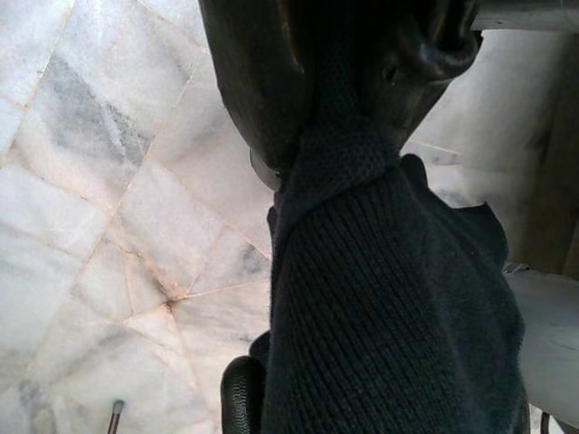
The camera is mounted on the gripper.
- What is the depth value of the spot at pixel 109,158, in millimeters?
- Roughly 740 mm.
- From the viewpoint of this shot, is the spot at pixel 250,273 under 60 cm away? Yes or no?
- no
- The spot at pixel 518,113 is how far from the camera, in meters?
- Around 0.802 m.
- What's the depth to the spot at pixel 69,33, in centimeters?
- 66.1 cm, roughly.
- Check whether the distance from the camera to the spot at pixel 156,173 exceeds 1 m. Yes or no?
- no
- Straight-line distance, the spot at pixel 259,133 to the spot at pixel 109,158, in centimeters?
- Somewhere around 77.7 cm.
